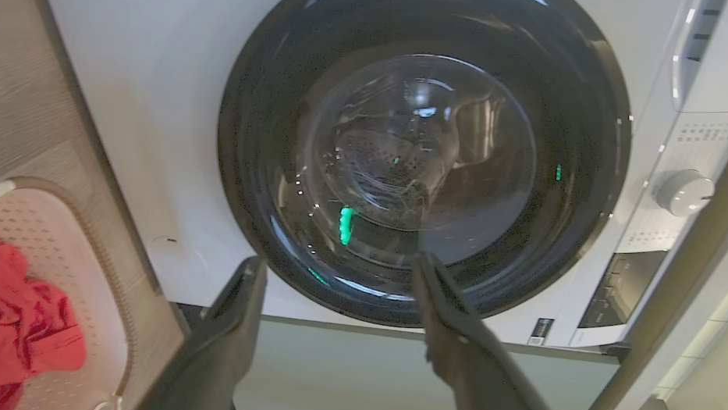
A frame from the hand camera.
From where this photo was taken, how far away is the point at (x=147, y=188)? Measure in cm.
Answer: The point at (x=147, y=188) sits about 56.8 centimetres away.
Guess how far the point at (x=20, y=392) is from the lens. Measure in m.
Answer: I'd say 0.408 metres.
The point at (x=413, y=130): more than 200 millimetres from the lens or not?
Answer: Yes
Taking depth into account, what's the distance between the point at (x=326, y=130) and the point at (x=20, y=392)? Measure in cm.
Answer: Roughly 47.8 centimetres in a straight line.
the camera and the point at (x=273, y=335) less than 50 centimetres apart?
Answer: No
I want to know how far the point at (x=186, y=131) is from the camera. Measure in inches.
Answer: The camera is 19.8 inches from the point at (x=186, y=131).
